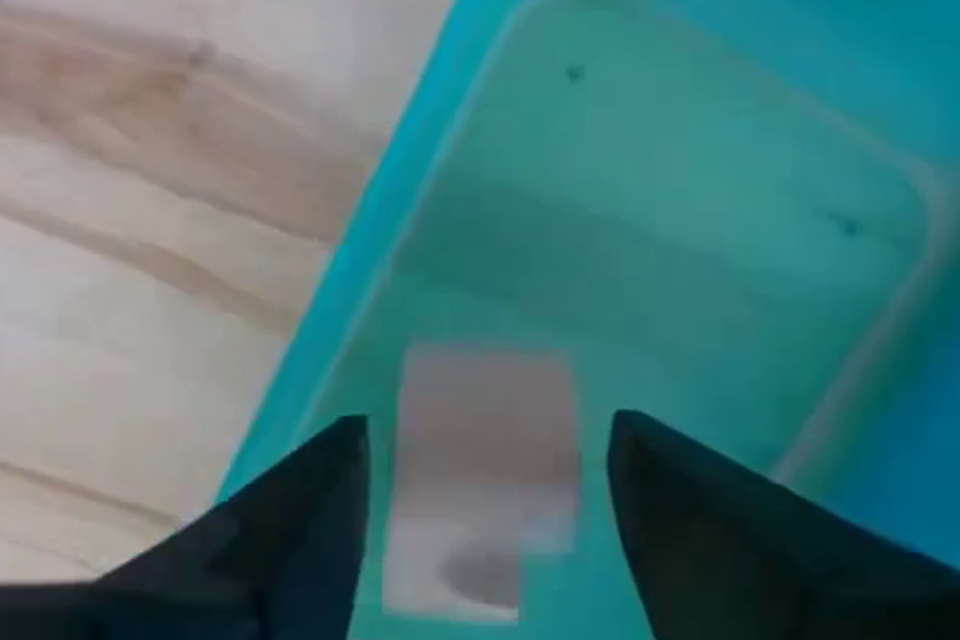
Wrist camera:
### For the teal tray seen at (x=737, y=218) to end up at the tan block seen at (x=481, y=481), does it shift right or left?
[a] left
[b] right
a

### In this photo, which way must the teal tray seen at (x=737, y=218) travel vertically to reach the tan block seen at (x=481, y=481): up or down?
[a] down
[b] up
a

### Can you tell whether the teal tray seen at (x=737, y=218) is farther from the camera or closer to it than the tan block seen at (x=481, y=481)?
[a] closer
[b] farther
b

